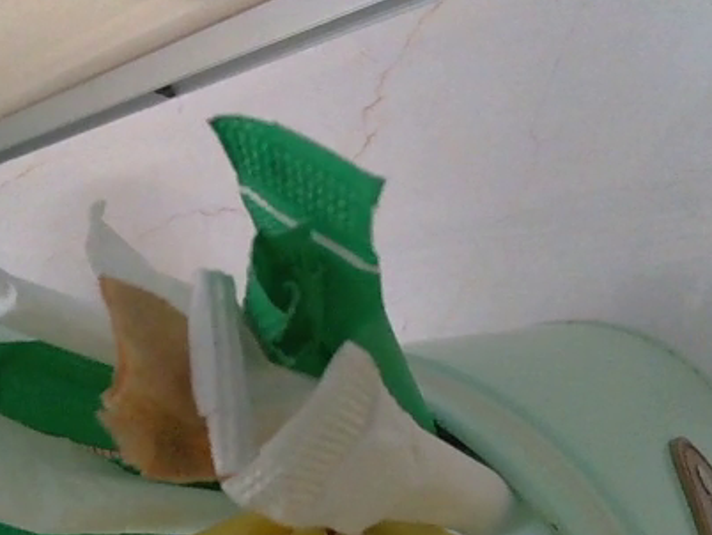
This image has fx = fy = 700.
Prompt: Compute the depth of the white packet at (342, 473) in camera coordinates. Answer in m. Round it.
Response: 0.07m

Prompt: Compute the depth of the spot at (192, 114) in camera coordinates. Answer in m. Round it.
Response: 0.34m

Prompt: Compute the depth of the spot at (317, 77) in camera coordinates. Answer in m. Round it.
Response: 0.30m

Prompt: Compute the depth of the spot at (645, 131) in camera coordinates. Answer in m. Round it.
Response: 0.23m

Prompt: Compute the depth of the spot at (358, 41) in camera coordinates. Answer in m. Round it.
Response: 0.29m

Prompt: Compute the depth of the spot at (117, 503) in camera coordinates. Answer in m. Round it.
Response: 0.09m

